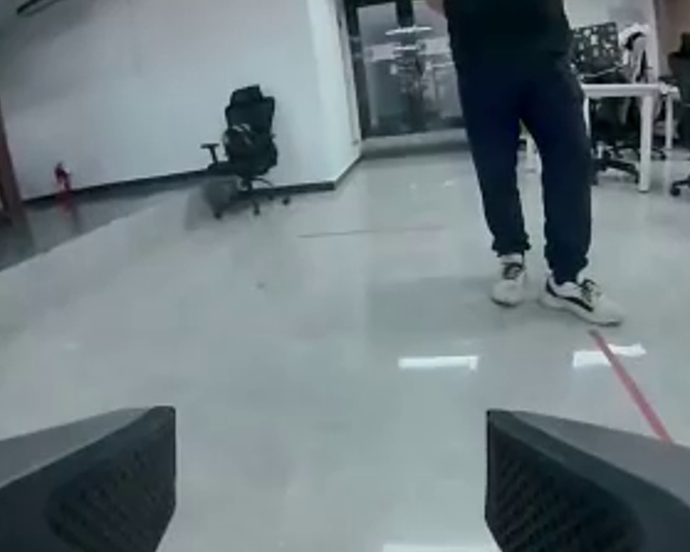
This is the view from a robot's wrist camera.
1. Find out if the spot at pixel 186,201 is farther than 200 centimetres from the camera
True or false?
true
